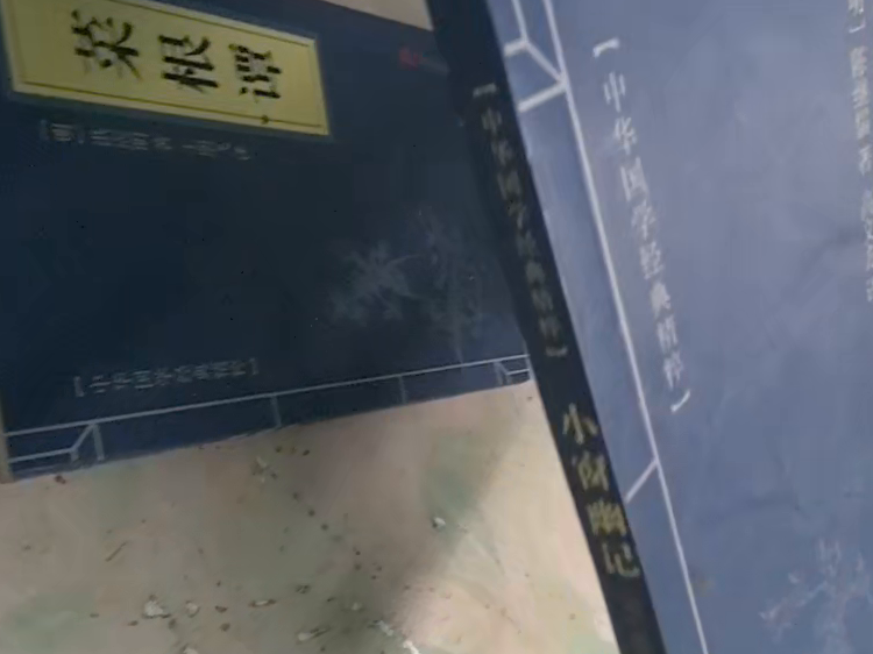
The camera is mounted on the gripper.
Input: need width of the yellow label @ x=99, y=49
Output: roughly 3.2 cm
